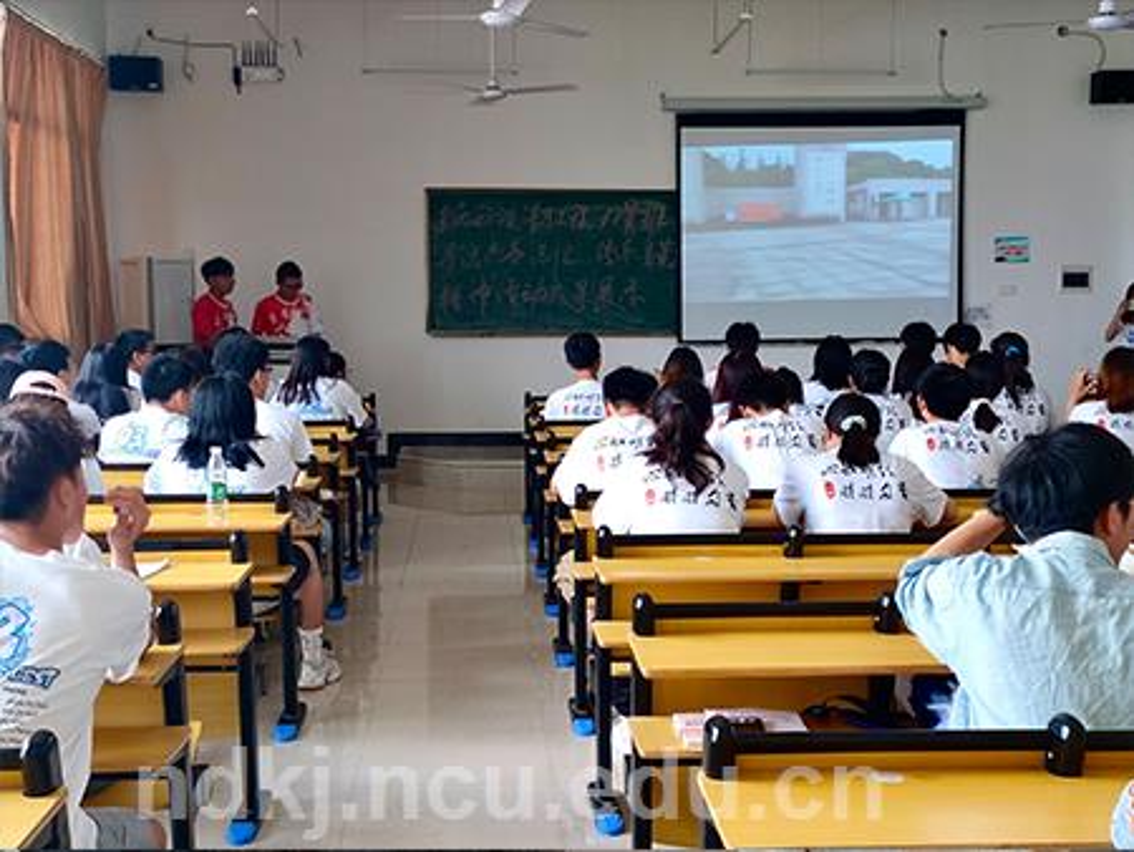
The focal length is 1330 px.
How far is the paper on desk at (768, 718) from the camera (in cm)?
285.7
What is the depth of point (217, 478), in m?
4.605
